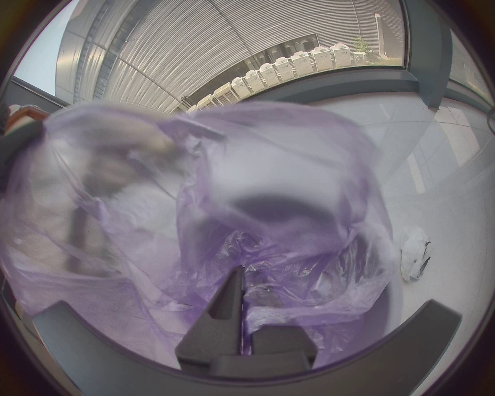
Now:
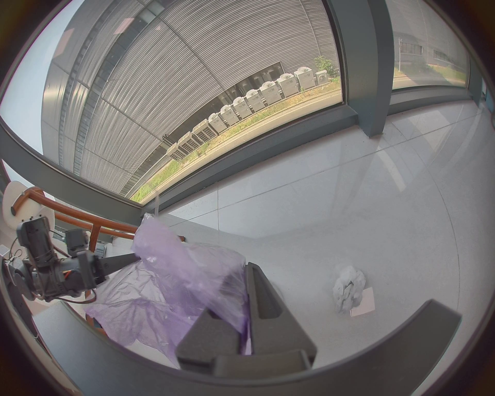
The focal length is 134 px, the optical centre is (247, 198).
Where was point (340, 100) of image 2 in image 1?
[400, 64]
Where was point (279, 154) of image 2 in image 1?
[335, 97]
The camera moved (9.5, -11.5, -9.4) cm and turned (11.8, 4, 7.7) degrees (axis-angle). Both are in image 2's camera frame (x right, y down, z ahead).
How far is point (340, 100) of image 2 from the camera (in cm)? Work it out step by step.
In image 1: (400, 64)
Lens distortion: too large to triangulate
Depth ~ 36.6 cm
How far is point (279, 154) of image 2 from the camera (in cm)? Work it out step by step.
In image 1: (335, 97)
Lens distortion: too large to triangulate
Depth ~ 49.2 cm
